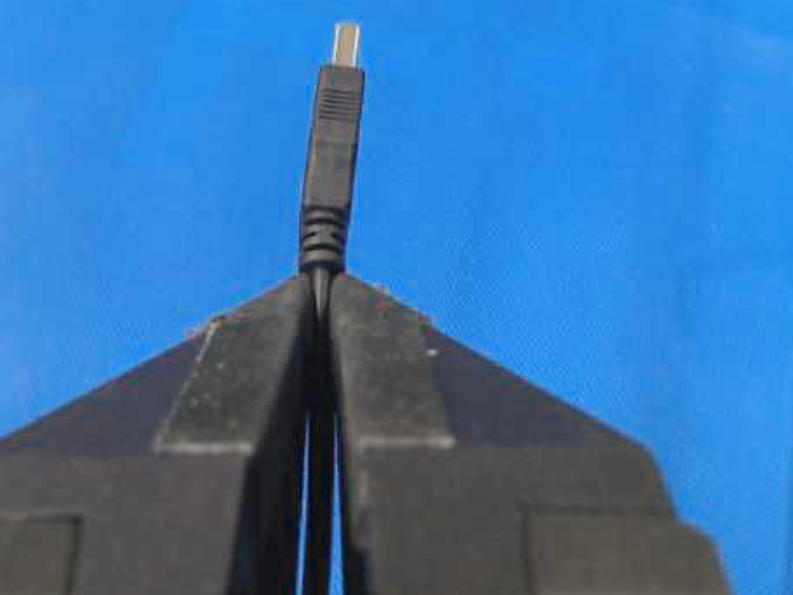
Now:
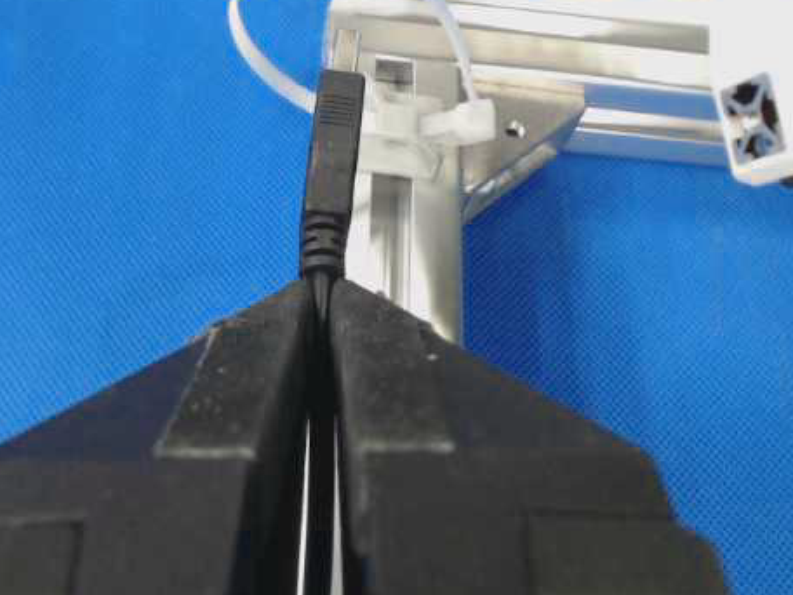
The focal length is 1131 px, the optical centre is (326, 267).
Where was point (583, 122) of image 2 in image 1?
out of view
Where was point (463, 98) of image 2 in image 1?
out of view
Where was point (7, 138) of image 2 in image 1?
[599, 131]
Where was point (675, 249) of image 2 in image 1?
out of view
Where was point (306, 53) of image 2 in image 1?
out of view
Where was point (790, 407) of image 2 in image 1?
out of view
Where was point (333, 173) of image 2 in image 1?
moved
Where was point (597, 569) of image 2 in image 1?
on the gripper
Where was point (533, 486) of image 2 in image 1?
on the gripper
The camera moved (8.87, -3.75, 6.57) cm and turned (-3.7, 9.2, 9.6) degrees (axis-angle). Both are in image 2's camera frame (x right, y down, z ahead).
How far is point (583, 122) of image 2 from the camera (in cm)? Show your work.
In image 1: out of view, so can't triangulate
Estimated depth ≈ 25.2 cm
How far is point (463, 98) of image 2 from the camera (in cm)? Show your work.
In image 1: out of view, so can't triangulate
Estimated depth ≈ 23.5 cm
